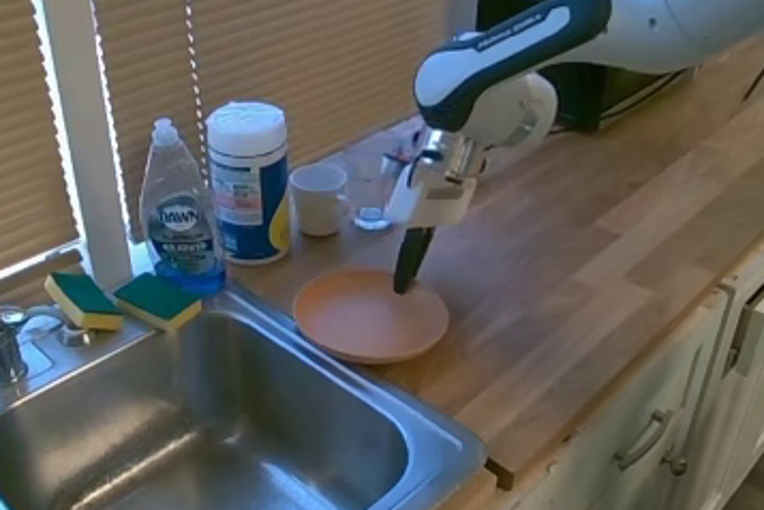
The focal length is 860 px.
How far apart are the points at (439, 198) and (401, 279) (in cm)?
12.3
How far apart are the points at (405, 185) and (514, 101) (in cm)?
16.5
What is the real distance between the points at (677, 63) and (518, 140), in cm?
21.3
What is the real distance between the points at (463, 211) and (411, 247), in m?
0.118
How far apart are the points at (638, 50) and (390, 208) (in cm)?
34.7
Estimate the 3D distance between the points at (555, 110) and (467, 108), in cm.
13.0
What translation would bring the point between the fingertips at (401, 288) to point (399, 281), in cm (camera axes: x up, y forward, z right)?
0.9, -0.7, -0.4
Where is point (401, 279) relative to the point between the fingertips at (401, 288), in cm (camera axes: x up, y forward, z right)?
1.2, -1.0, -0.1
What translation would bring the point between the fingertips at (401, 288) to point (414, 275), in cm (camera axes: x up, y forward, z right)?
1.8, -1.0, 1.6
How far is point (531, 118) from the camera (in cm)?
99.0
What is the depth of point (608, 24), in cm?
82.8
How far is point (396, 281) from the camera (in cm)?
114.6
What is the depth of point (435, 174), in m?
1.063
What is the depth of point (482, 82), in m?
0.916
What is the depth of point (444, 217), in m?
1.141
